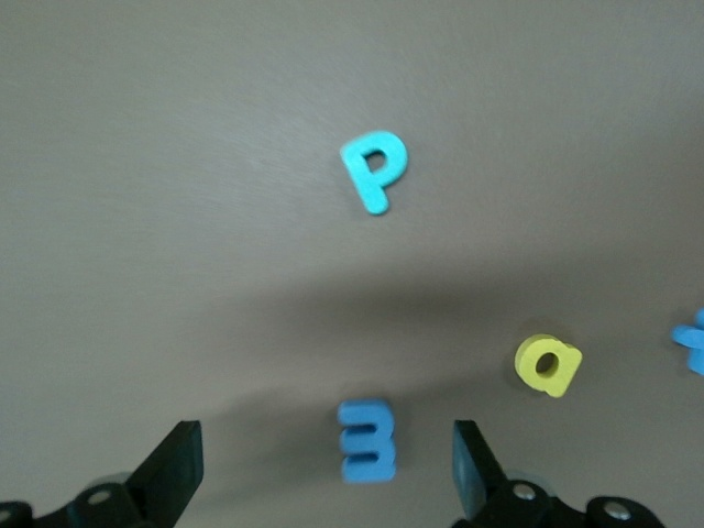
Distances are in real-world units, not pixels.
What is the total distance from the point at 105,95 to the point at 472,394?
0.683ft

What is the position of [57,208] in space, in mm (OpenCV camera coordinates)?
(-131, -27, 186)

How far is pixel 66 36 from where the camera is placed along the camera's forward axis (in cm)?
17.9

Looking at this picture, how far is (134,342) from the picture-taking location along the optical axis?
0.629 ft

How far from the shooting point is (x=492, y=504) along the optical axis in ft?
0.33

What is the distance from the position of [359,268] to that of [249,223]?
5.2cm

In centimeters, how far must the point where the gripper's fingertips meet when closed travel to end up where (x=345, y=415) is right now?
2.6

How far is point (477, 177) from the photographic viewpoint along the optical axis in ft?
0.60

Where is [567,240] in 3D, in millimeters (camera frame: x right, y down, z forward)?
(93, -13, 187)

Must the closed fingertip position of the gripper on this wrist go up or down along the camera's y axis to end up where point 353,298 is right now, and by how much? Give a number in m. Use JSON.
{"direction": "up", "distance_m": 0.049}

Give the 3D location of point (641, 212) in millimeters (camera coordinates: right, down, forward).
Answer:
(126, -25, 186)

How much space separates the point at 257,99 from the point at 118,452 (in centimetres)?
17.3

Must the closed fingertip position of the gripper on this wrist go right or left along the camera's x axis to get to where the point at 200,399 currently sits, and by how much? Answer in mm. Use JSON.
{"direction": "left", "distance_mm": 60}

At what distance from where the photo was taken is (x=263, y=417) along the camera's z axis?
195 millimetres

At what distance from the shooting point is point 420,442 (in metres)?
0.20

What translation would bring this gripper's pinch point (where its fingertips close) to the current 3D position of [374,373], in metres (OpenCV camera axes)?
(0.019, -0.015, 0.029)

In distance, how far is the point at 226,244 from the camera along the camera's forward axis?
7.38 inches

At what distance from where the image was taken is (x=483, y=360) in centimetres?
19.2

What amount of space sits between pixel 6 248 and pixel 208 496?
0.476 feet

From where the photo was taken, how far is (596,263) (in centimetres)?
18.8

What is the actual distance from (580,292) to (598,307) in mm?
11

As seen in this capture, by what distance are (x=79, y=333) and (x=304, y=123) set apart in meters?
0.14
